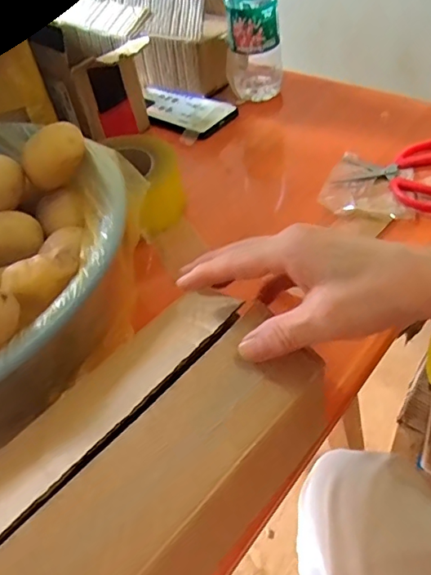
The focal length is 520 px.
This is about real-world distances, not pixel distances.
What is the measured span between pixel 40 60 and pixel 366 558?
59.4 centimetres

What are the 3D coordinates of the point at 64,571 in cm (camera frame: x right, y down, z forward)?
(-6.8, 12.8, 23.8)

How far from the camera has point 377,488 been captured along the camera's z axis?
1.674ft

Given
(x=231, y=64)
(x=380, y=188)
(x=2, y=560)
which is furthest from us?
(x=231, y=64)

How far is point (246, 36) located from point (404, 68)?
0.665 meters

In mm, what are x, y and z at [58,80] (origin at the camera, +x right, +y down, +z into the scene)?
(-171, -225, 565)

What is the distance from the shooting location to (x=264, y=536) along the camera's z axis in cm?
95.4

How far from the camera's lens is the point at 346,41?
1.159m

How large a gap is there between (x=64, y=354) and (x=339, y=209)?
286 millimetres

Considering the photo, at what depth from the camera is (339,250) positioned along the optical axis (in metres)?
0.266

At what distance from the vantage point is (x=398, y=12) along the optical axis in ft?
3.529

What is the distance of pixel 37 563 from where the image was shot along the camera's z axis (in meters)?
0.237

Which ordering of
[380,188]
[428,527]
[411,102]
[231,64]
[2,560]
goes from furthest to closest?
[231,64]
[411,102]
[380,188]
[428,527]
[2,560]

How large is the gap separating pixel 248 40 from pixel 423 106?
220mm

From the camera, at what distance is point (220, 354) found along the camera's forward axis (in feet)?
0.969

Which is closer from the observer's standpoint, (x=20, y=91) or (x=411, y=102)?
(x=20, y=91)

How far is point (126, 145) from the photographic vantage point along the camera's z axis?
1.716ft

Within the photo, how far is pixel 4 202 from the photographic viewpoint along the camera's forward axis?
409mm

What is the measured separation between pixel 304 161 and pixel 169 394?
18.51 inches

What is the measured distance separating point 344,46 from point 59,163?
0.984m

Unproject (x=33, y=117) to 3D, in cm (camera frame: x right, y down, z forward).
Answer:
(-19.5, -18.3, 56.0)

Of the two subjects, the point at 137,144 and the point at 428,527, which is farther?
the point at 137,144

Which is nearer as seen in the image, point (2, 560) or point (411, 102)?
point (2, 560)
